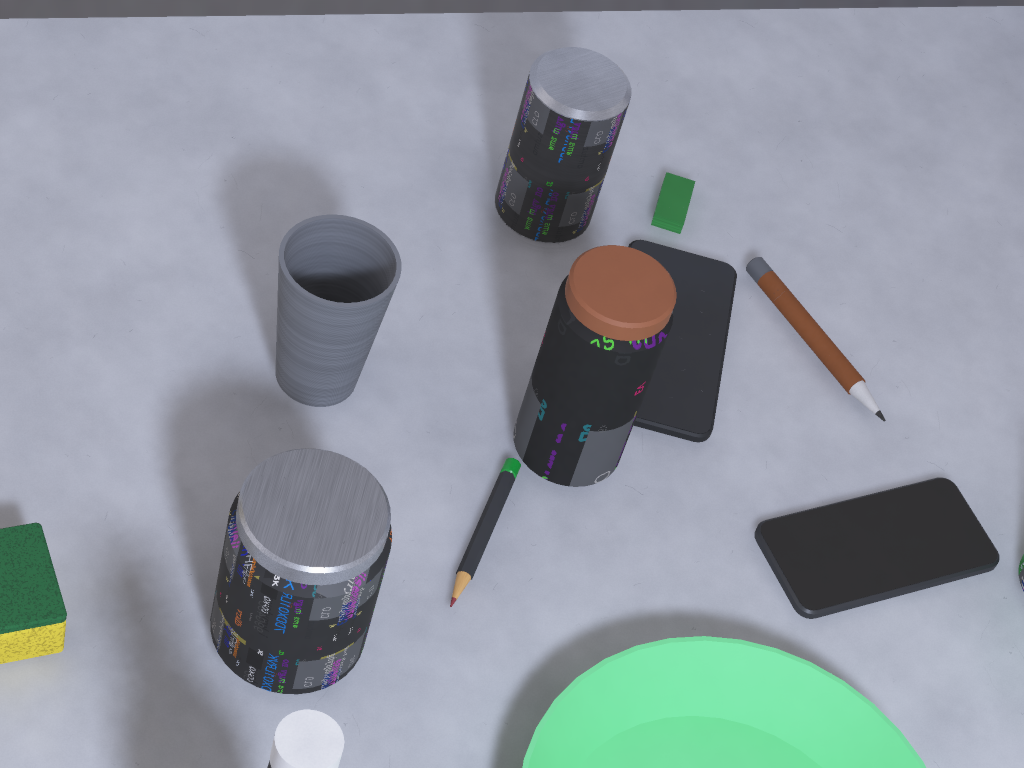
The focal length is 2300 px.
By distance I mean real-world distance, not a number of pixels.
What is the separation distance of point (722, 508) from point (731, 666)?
14.1 cm

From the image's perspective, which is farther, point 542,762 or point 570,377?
point 570,377

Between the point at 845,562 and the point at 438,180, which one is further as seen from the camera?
the point at 438,180

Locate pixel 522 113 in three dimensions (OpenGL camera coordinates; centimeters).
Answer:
(0.7, 17.2, -146.1)

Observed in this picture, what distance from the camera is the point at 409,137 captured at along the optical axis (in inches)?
61.39

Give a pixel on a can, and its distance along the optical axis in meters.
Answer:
(562, 144), 1.447 meters

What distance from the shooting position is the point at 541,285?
149.7 cm

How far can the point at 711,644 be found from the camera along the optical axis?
1.289 meters

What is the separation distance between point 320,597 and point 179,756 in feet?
0.409

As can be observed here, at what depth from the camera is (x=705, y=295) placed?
150.9cm

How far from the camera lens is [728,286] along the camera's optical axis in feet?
4.982

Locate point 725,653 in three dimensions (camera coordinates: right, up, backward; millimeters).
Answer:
(120, -151, -1292)

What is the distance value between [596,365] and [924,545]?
0.257 metres

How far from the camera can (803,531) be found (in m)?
1.400

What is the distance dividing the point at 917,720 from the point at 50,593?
50.1cm

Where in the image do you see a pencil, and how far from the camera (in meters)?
[485,526], 1.352 meters

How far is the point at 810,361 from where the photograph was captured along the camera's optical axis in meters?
1.502

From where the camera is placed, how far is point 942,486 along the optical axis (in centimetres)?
144.5

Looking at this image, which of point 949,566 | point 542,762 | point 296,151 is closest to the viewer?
point 542,762
